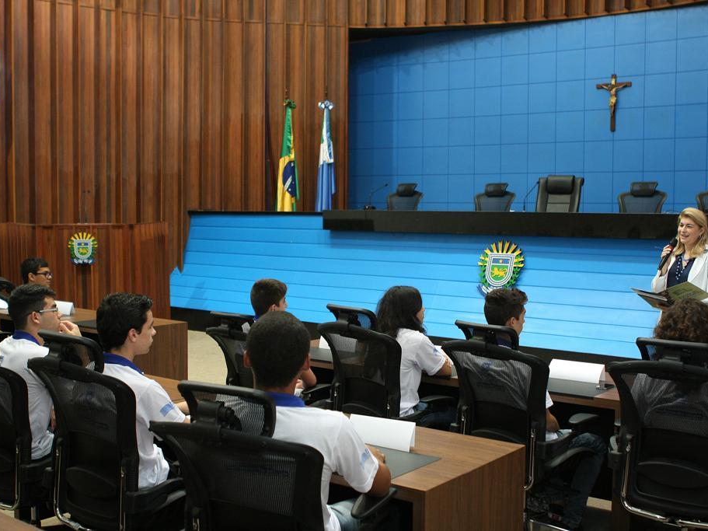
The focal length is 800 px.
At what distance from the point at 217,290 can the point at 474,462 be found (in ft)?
22.9

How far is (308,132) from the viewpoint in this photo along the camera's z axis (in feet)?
34.2

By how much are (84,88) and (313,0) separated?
10.2ft

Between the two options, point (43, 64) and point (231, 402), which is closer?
point (231, 402)

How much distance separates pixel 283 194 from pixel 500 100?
3049 millimetres

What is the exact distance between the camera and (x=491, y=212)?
6.85 metres

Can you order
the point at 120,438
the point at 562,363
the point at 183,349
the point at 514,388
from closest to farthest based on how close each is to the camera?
the point at 120,438
the point at 514,388
the point at 562,363
the point at 183,349

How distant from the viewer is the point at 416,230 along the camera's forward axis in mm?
7372

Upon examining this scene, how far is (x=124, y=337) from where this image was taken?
2.76 m

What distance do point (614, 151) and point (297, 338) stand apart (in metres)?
8.32

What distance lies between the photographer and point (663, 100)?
9235 millimetres

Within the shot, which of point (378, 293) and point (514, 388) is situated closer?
point (514, 388)

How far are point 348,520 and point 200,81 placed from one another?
867cm

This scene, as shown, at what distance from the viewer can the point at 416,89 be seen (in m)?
10.8

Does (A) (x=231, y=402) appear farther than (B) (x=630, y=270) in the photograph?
No

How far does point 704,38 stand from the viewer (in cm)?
896

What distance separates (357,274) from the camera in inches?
307

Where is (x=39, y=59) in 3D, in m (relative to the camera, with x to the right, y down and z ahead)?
(-3.54, -2.32, 9.08)

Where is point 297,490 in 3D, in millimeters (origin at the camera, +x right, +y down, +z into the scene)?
(-128, 509, 1813)

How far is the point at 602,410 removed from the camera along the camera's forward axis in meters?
3.85

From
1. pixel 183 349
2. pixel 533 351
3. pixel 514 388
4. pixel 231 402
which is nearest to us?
pixel 231 402

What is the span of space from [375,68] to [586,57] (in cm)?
291

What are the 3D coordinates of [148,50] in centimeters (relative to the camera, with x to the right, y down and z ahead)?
(-249, -260, 977)
